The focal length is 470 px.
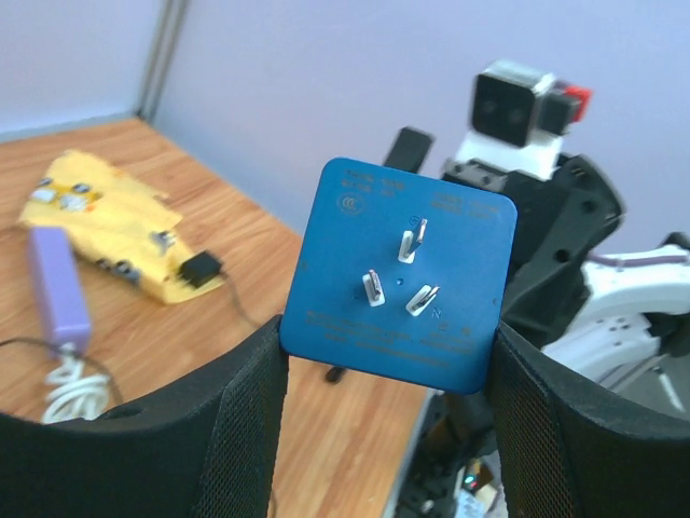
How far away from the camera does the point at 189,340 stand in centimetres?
59.9

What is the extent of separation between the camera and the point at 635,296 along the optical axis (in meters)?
0.42

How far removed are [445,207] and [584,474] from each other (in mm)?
84

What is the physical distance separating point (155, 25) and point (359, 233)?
0.89 m

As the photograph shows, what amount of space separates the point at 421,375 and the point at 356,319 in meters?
0.02

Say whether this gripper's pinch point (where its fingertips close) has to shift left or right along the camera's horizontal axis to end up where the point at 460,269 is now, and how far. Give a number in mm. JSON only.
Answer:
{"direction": "right", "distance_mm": 18}

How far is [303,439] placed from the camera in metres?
0.56

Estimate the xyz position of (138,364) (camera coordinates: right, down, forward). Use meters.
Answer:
(-0.229, 0.118, 0.544)

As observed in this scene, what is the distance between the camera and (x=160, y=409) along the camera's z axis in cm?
7.6

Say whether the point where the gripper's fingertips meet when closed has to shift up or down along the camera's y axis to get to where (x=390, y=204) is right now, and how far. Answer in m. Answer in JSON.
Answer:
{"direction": "up", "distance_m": 0.036}

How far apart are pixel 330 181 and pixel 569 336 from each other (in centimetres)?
48.4

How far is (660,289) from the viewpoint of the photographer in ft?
1.41

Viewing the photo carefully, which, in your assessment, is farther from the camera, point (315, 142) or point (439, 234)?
point (315, 142)

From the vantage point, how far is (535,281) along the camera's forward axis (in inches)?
8.54

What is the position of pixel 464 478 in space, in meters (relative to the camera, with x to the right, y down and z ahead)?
(0.165, 0.304, 0.626)

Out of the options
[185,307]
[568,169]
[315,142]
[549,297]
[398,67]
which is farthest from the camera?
[315,142]

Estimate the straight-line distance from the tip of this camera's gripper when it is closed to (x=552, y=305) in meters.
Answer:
0.14

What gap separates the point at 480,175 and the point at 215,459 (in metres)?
0.25

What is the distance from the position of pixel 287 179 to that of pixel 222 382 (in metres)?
0.84

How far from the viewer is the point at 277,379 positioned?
110mm

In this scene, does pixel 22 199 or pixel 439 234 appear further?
pixel 22 199

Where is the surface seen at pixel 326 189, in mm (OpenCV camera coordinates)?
(-5, -20, 135)

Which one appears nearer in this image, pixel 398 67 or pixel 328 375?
pixel 328 375

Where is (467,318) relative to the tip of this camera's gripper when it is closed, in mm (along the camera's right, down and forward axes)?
(19, -3, -22)

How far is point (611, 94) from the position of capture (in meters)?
0.64

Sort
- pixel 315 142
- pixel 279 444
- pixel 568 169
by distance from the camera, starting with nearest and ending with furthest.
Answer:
pixel 279 444 < pixel 568 169 < pixel 315 142

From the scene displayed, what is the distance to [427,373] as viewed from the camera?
12.5 centimetres
